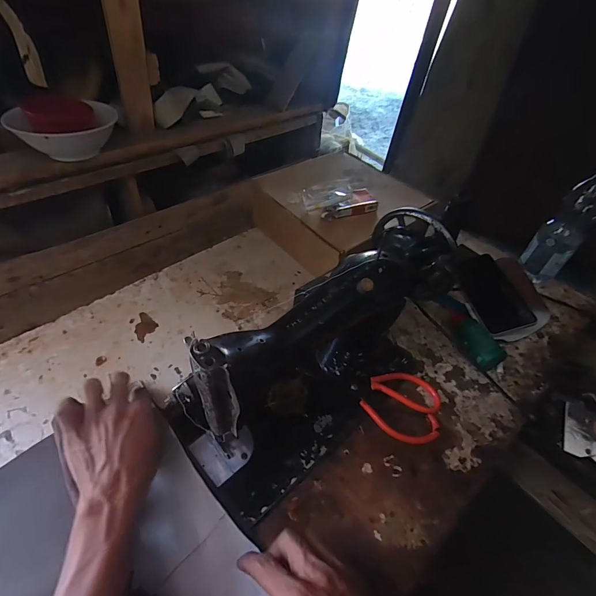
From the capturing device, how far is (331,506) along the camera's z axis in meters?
0.394

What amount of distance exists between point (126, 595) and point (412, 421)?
36.1 cm

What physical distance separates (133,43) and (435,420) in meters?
0.733

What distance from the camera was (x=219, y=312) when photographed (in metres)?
0.574

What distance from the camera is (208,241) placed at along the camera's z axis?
0.836 m

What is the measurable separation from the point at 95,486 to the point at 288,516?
0.656 feet

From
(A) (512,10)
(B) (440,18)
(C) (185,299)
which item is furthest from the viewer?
(B) (440,18)

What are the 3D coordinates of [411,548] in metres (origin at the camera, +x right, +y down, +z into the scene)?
(0.122, 0.269, 0.372)

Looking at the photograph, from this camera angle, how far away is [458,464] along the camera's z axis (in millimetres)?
433

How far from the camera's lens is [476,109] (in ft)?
2.388

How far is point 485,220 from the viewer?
2.437 feet

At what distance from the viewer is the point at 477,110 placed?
0.724 metres

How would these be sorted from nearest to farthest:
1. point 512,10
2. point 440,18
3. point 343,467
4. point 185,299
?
point 343,467
point 185,299
point 512,10
point 440,18

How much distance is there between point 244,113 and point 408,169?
467 mm

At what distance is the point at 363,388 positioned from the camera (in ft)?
1.607

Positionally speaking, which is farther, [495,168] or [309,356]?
[495,168]

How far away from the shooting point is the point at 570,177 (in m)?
0.547

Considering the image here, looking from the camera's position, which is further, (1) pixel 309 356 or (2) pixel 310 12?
(2) pixel 310 12

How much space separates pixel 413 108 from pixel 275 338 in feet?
2.646

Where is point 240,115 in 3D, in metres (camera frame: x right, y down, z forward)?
(-0.126, -0.400, 0.760)

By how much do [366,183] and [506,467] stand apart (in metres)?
0.554

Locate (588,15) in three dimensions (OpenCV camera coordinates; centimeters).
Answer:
(42.9, -41.6, 51.2)
